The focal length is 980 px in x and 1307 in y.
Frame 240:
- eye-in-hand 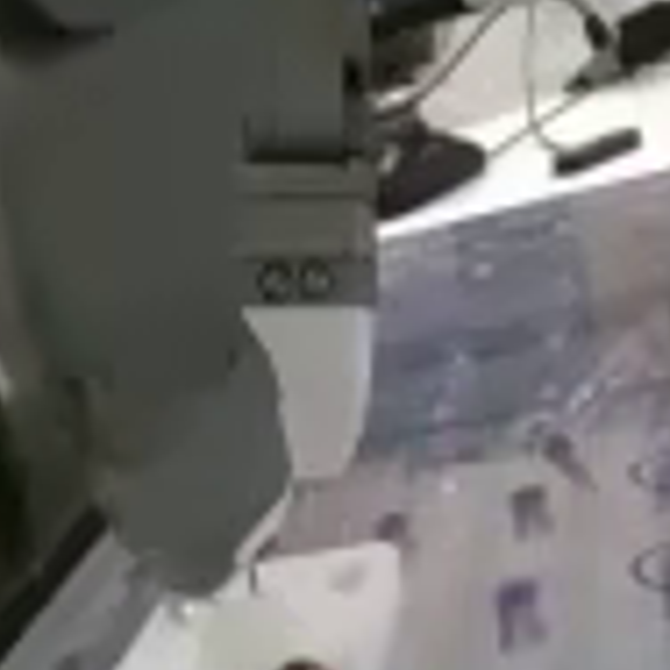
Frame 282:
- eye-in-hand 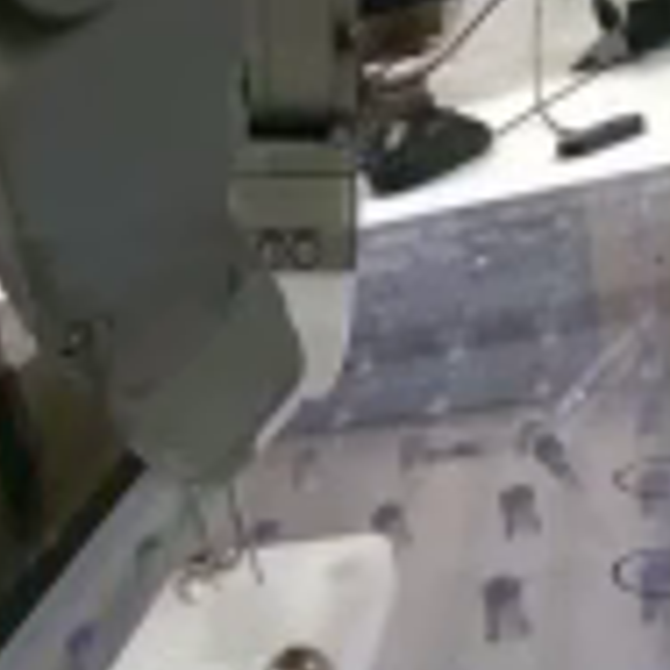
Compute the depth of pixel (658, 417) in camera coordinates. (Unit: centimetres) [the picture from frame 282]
19.3 cm

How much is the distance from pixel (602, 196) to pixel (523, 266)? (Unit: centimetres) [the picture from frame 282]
5.2 cm

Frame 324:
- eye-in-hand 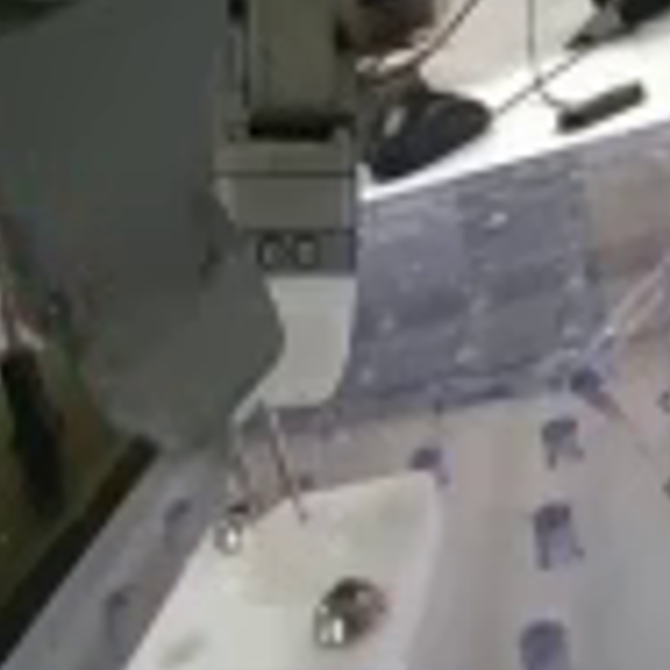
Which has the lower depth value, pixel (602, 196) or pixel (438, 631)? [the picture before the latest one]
pixel (438, 631)

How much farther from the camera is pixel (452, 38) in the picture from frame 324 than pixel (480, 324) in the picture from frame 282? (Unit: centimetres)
87.5 cm

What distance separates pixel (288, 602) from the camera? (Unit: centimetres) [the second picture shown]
16.0 cm

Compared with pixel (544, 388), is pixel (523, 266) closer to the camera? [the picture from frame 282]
no

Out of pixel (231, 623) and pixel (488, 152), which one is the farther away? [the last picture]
pixel (488, 152)

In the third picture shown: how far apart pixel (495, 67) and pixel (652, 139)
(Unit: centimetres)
68.1 cm

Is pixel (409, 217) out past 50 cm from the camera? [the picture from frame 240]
yes

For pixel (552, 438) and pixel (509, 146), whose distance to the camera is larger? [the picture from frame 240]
pixel (509, 146)

